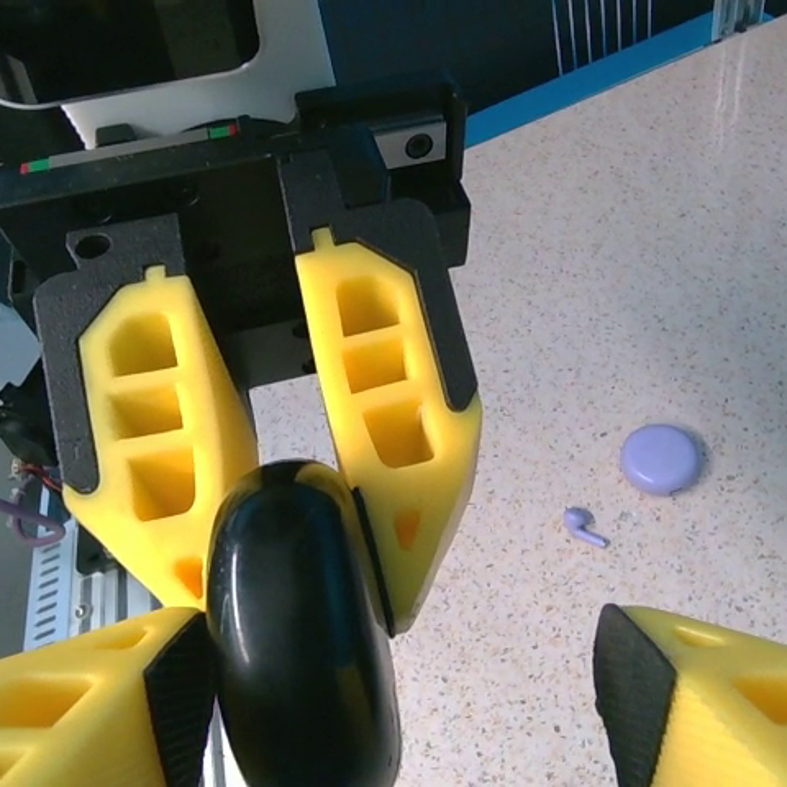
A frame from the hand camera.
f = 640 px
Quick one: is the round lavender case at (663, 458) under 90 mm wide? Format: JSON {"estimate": true}
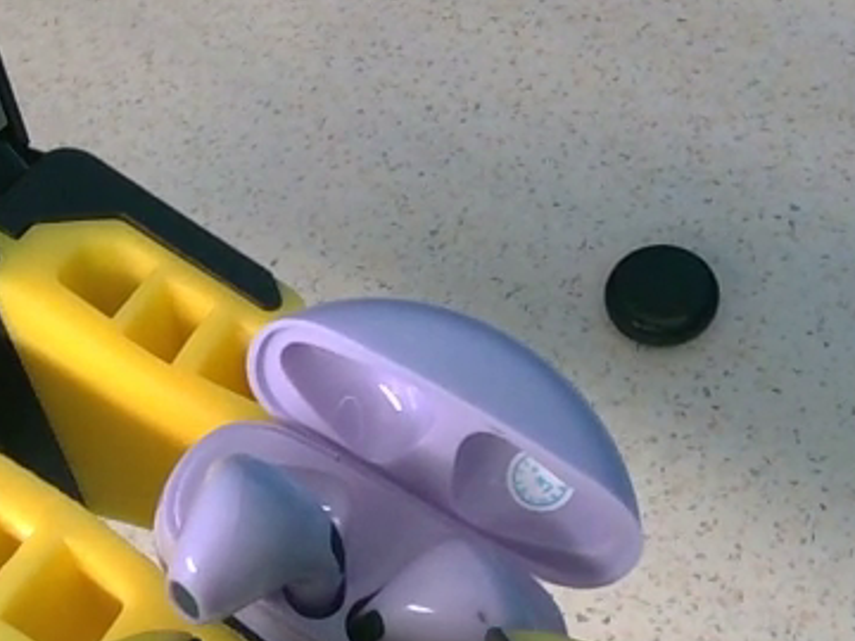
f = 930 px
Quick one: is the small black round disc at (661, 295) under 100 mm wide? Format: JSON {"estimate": true}
